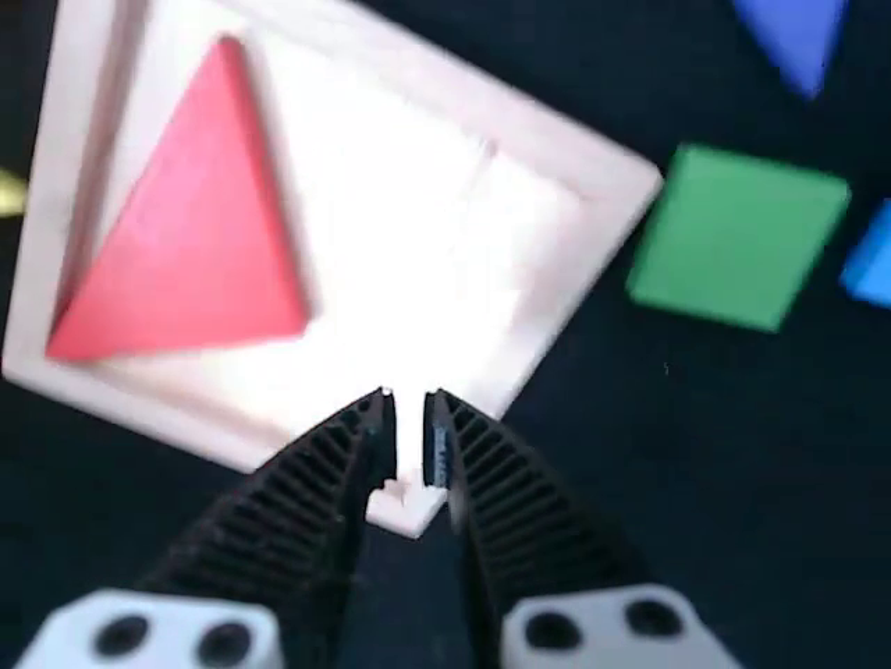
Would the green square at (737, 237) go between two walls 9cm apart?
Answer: yes
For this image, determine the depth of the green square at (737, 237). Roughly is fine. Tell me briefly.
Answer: About 14cm.
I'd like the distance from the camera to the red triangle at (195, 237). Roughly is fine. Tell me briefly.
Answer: Looks like 15cm.
